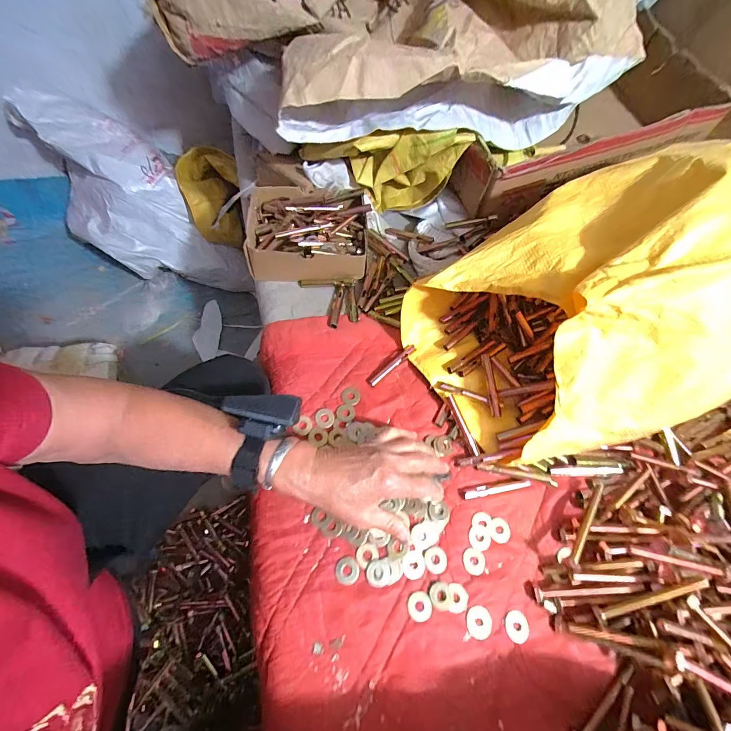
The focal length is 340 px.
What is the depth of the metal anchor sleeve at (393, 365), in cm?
47.3
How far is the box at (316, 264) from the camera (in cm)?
54.5
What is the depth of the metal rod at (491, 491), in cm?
40.9
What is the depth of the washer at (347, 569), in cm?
36.1
